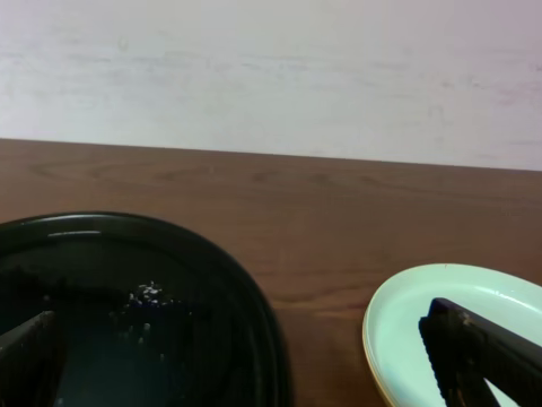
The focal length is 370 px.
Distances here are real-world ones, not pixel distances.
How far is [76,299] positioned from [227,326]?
0.436 ft

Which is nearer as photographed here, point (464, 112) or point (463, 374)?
point (463, 374)

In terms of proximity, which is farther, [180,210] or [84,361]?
[180,210]

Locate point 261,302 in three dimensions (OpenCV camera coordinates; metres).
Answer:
(-0.009, 0.081, 0.302)

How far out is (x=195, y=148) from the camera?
1.992 feet

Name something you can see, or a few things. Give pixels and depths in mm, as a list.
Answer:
- pale wall (237, 68): 546 mm

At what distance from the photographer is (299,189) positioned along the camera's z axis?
0.53 m

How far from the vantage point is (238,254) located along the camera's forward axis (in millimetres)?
386

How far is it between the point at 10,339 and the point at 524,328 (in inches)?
14.55

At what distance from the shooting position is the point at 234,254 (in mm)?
385

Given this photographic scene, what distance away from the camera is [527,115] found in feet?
2.03

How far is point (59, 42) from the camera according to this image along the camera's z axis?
504mm

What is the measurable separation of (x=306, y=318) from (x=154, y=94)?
0.41 metres

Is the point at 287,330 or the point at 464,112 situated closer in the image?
the point at 287,330

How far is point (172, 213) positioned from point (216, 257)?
12.2cm

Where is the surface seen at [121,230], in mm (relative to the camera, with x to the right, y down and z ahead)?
(-159, 28, 374)

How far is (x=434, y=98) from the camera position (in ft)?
1.96

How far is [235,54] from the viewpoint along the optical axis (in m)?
0.54
